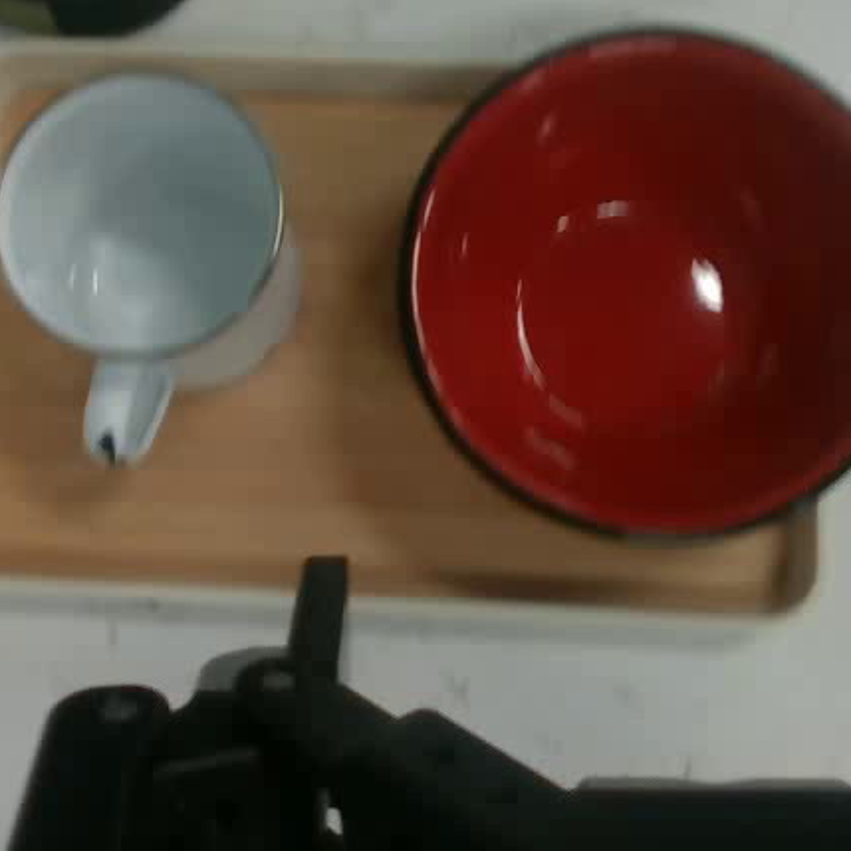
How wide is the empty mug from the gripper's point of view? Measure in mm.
About 83 mm
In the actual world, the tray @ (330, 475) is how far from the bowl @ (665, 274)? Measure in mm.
About 136 mm
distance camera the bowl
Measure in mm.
About 419 mm
